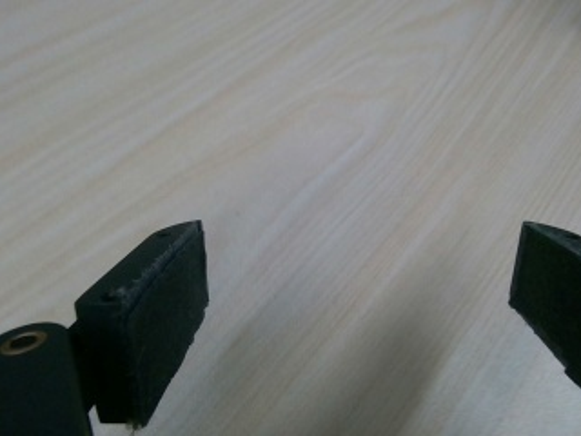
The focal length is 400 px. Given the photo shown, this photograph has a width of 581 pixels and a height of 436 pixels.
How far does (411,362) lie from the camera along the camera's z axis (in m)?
0.117

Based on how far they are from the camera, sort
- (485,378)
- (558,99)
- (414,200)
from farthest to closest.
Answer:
(558,99), (414,200), (485,378)

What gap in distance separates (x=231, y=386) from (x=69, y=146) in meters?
0.112

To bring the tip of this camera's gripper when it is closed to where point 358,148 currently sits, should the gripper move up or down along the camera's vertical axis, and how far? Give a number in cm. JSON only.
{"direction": "up", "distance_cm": 3.6}

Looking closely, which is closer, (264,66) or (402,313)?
(402,313)

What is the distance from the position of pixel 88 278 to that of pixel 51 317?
0.015 metres

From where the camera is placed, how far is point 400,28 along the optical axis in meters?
0.193

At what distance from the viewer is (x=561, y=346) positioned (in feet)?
0.251

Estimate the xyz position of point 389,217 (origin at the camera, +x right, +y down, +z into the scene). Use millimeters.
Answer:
(36, 0, 141)

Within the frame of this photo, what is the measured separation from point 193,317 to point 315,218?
2.48 inches

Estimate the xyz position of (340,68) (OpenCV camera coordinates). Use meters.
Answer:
(0.023, -0.069, 0.179)

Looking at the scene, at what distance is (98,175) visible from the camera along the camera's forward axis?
0.153 m

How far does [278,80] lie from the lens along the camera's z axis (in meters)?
0.175

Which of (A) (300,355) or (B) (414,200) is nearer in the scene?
(A) (300,355)

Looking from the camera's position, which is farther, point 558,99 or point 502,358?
point 558,99

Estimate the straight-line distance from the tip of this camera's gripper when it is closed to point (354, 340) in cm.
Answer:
3.2

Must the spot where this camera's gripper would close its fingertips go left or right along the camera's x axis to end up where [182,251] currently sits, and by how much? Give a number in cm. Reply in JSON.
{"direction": "left", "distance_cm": 4.2}

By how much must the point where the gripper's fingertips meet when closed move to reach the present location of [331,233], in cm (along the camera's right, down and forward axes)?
(-0.5, -0.2, 2.7)

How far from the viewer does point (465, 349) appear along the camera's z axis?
0.388ft

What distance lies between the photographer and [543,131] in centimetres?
16.0

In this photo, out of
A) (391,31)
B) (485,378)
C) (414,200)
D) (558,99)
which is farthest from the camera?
(391,31)

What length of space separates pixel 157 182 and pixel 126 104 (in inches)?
1.72

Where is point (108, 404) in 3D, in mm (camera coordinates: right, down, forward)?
(-31, 31, 69)

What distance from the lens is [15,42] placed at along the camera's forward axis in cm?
19.1

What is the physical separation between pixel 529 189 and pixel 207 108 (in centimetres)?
13.4

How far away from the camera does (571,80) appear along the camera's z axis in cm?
17.5

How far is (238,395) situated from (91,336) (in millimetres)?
61
